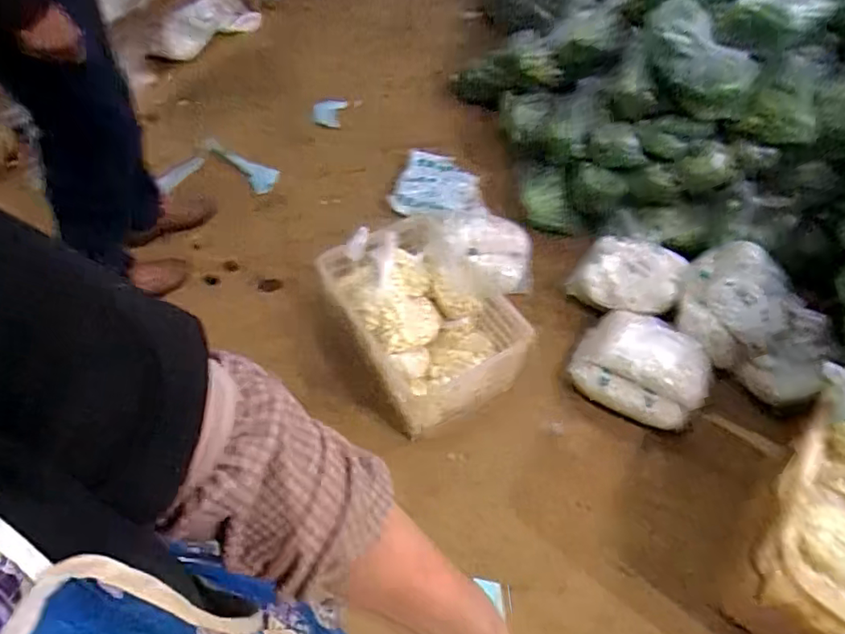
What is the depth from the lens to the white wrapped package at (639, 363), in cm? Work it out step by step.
Opposite edges: (582, 337), (707, 398)
True size across the line of sight ≈ 34.3 cm
Size in the image = √((707 − 582)² + (398 − 337)²) = 139 px
Focal length ≈ 550 px
Depth = focal length × true size ÷ size in the image = 550 × 34.3 ÷ 139 = 135.7 cm
